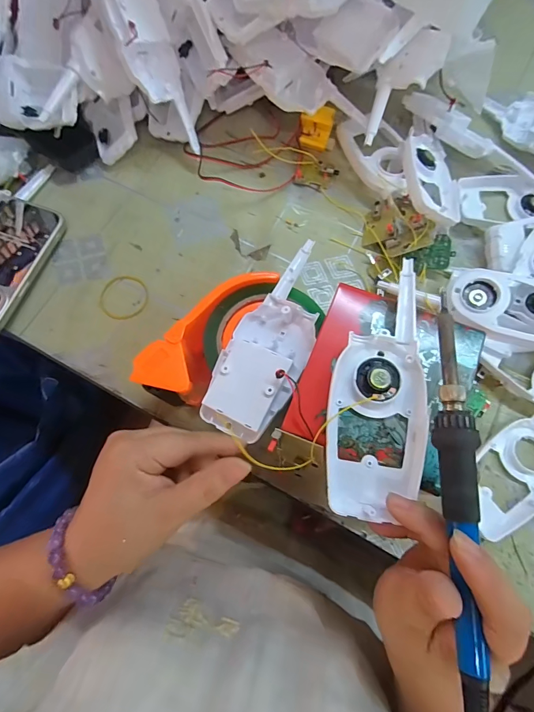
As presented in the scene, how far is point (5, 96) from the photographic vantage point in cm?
37.2

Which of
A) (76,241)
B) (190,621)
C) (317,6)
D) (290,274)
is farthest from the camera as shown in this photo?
(76,241)

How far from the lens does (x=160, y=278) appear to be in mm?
378

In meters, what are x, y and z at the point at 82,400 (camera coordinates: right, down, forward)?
(-0.254, 0.062, 0.501)

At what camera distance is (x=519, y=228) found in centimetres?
34.4

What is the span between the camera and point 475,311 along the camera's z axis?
12.52 inches

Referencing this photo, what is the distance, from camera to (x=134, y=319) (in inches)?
14.24

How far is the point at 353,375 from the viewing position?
0.235 meters

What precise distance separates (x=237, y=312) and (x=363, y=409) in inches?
5.04

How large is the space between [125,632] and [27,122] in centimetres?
46.9

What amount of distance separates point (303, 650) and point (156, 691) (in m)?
0.100

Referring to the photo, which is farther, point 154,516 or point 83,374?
point 83,374

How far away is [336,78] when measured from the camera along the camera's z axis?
43.6 cm

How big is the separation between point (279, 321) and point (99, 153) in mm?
304

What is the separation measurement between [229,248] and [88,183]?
0.611 ft

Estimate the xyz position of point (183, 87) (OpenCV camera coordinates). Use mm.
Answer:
(-89, -285, 386)

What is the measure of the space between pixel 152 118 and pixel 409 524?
466 millimetres

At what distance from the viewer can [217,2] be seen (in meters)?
0.335

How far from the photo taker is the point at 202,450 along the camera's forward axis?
228 millimetres

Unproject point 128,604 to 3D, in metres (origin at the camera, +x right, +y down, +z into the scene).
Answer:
(-0.096, 0.173, 0.253)

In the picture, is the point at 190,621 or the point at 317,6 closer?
the point at 190,621

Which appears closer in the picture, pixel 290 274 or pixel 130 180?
pixel 290 274

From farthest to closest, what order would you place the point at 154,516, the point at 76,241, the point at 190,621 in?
the point at 76,241 → the point at 190,621 → the point at 154,516
